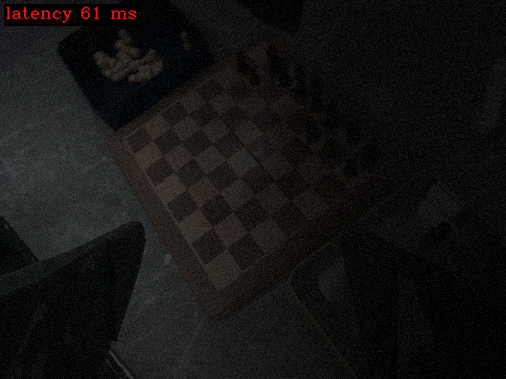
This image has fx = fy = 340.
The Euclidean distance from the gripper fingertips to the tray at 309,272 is 9 inches.
